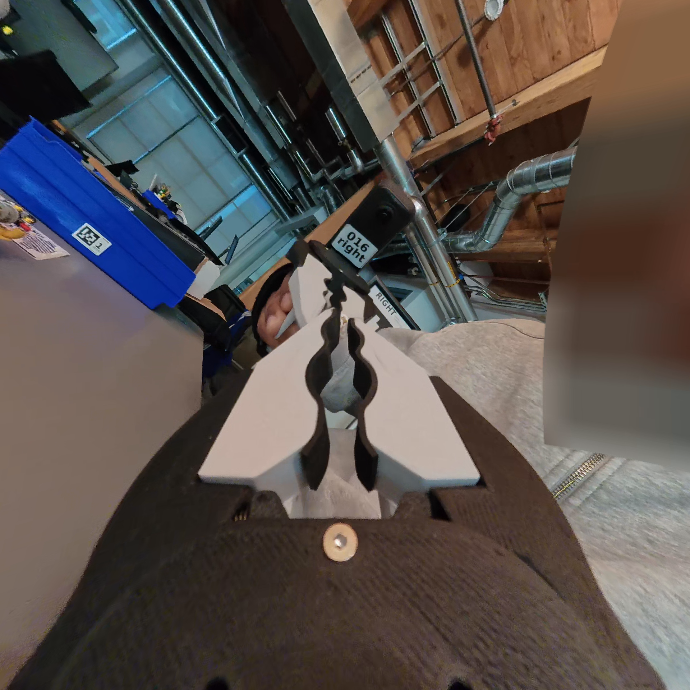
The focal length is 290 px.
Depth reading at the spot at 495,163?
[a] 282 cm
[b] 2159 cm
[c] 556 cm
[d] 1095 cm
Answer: [a]
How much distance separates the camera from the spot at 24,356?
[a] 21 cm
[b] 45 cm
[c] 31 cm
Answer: [a]
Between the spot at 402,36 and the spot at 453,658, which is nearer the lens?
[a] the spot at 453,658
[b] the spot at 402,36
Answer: [a]
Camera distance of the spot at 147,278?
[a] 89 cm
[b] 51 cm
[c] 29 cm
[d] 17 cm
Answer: [b]
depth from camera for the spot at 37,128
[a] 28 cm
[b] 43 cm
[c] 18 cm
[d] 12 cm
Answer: [b]
